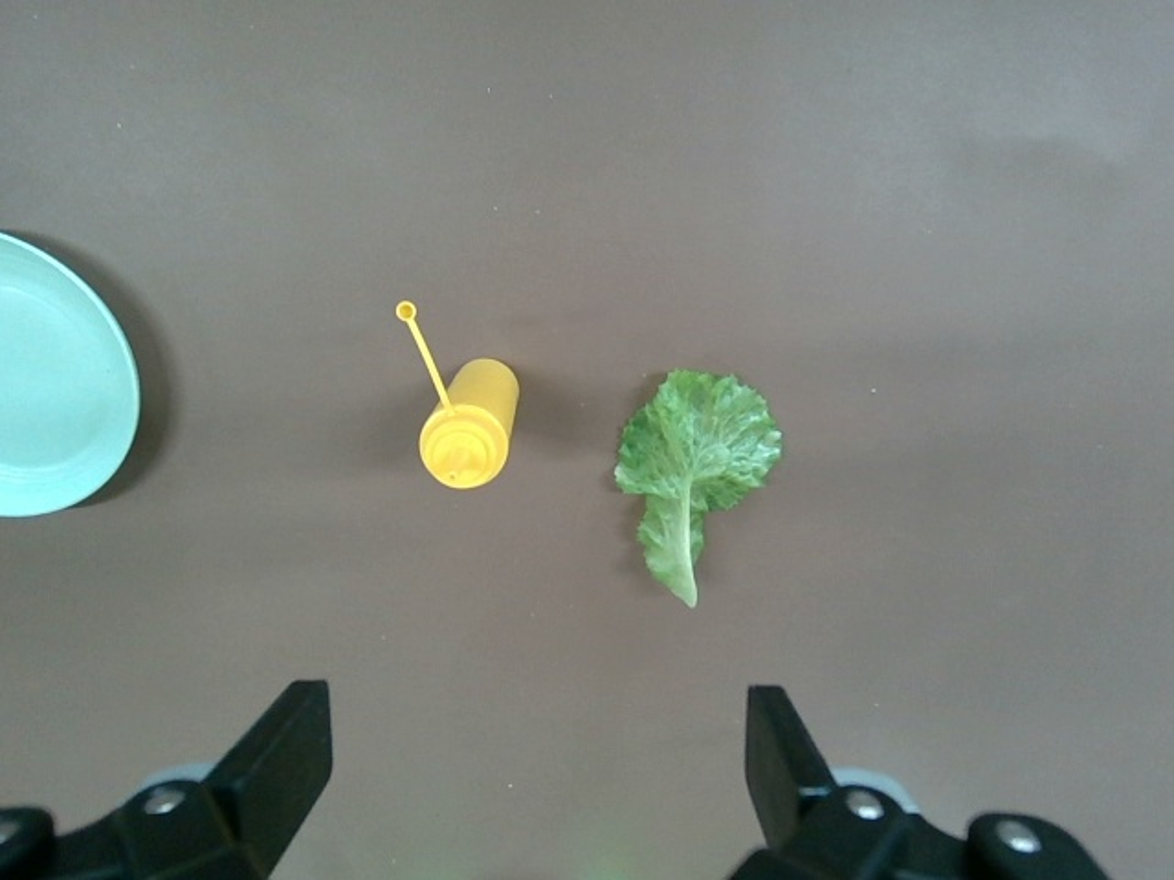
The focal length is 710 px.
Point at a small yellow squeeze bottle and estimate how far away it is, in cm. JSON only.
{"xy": [468, 422], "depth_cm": 36.9}
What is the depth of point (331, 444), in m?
0.519
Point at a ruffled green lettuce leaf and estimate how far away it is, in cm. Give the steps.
Location: (694, 459)
Edges: (642, 546), (738, 379)
Apparent size = √((738 - 642)² + (546 - 379)²) = 193 px
Real size ≈ 14.2 cm
Depth = focal length × real size / apparent size = 710 × 14.2 / 193 = 52.2 cm
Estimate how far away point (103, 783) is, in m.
0.594
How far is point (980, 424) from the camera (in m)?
0.541
